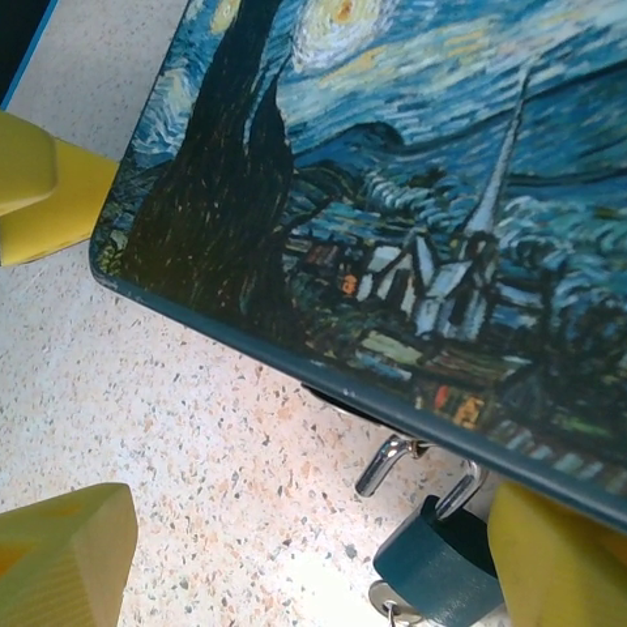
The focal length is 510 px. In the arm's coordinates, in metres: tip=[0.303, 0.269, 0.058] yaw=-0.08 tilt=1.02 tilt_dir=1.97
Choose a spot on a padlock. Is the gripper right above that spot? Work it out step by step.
Padlock: pixel (436, 562)
Going straight down, the gripper lands at: (402, 513)
Gap right in the picture ≈ 0.009 m
Gap up in the picture ≈ -0.009 m
Picture right, in the arm's axes = (cos(yaw), sin(yaw)) = (cos(-0.08), sin(-0.08)) = (0.997, -0.080)
Picture up, in the arm's axes = (-sin(yaw), cos(yaw)) = (0.080, 0.997)
Move = gap right × picture right + gap up × picture up = 0.009 × (0.997, -0.080) + (-0.009) × (0.080, 0.997) = (0.008, -0.010) m
Goal = tip + move = (0.303, 0.269) + (0.008, -0.010) = (0.311, 0.259) m
Length of the move = √(0.008² + (-0.010)²) = 0.013 m
Lined up (within 0.02 m)? 0.013 < 0.02, so yes
